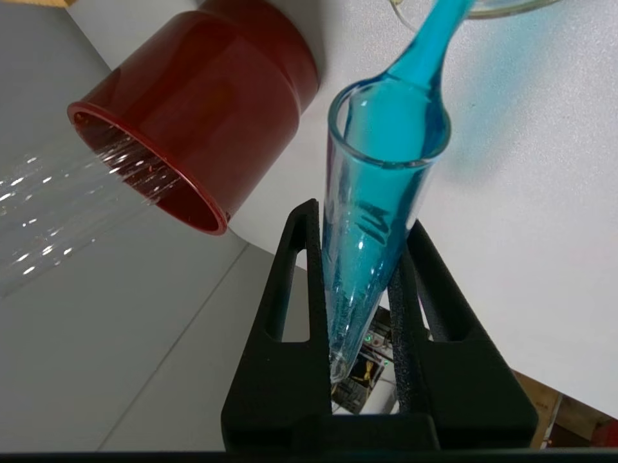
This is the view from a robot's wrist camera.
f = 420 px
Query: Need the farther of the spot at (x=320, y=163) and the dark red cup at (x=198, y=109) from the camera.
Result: spot at (x=320, y=163)
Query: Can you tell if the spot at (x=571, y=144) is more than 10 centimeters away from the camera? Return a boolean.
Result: true
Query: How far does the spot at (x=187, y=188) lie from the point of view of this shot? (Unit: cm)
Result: 22.5
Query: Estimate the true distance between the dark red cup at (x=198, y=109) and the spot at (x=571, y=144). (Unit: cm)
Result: 14.7
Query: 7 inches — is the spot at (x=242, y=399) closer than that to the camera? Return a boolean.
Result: true
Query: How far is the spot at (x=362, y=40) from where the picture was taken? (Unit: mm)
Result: 179
